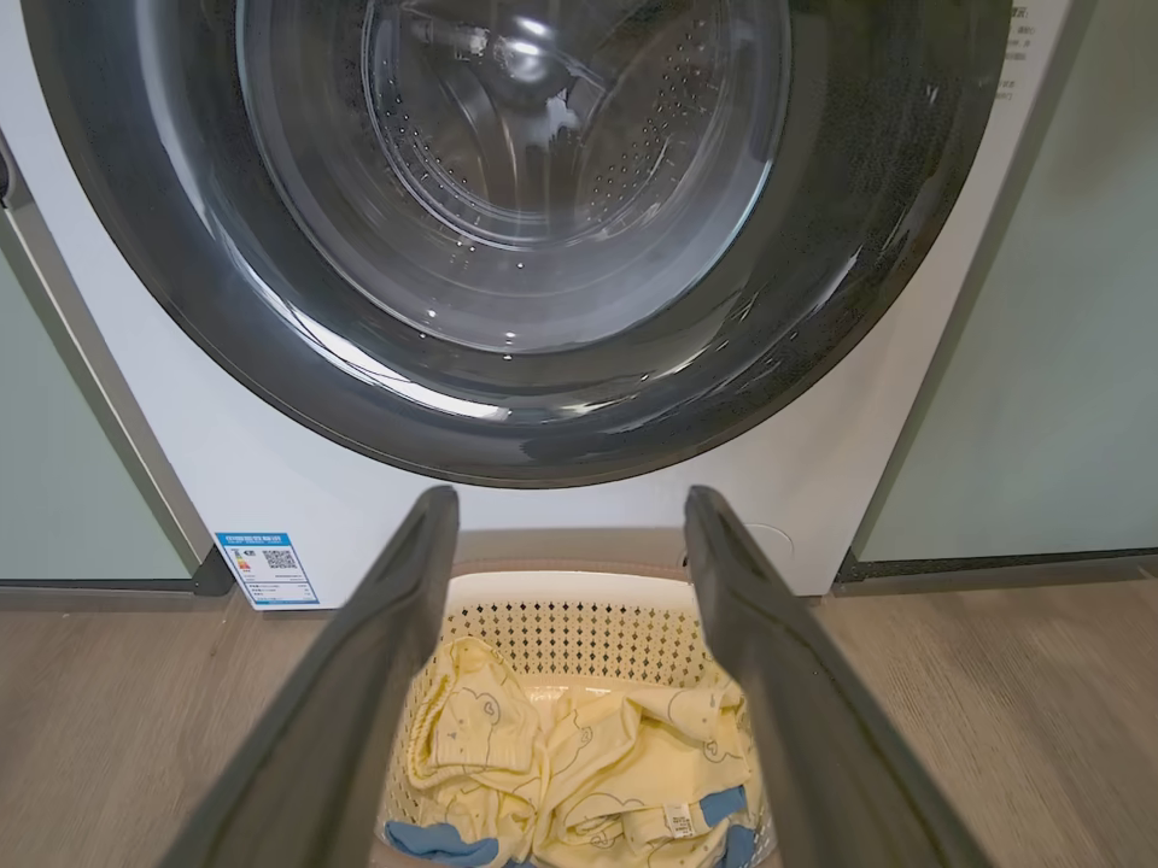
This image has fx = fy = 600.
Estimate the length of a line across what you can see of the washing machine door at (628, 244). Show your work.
True size ≈ 46.5 cm
Edge pixels: (116, 244), (933, 244)
Size in pixels = 933 − 116 = 817 px
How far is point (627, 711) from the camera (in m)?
0.447
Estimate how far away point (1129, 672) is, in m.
0.577
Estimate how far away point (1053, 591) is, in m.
0.663
